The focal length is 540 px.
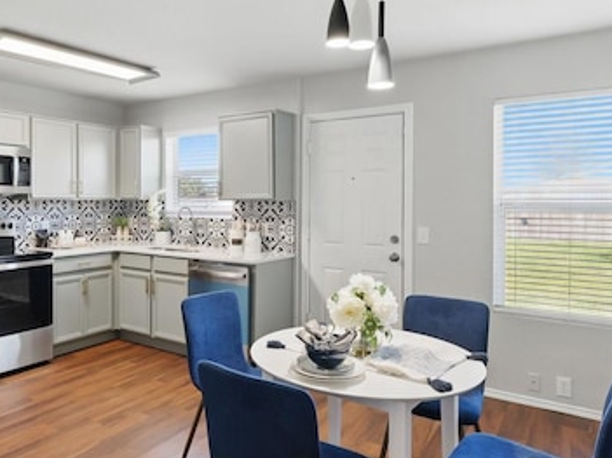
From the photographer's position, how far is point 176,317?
454 cm

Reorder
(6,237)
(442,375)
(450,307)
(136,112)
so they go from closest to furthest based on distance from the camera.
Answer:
(442,375)
(450,307)
(6,237)
(136,112)

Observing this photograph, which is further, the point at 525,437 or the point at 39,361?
the point at 39,361

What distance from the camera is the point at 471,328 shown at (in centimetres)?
284

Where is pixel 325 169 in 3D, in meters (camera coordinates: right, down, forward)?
(0.14, -0.49, 4.50)

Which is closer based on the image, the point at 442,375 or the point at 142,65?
the point at 442,375

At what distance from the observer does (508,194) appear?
3.80 metres

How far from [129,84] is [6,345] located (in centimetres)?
240

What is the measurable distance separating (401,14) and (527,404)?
8.55 ft

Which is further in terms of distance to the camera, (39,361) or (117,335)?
(117,335)

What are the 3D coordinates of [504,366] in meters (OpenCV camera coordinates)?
(1.29, 0.91, 3.88)

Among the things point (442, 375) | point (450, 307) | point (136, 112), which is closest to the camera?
point (442, 375)

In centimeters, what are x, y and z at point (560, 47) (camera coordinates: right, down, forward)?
(158, -115, 359)

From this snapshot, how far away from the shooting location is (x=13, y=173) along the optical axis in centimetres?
422

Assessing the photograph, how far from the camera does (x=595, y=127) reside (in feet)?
11.7

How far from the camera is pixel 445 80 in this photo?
13.0ft

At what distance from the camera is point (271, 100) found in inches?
186

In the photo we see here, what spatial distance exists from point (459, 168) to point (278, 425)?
2.81 m

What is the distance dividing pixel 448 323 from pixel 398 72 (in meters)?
2.05

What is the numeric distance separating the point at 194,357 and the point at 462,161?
2341mm

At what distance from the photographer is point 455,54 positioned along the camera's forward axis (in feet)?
12.8

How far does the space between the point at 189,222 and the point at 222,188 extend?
76cm

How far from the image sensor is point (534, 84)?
3.68m
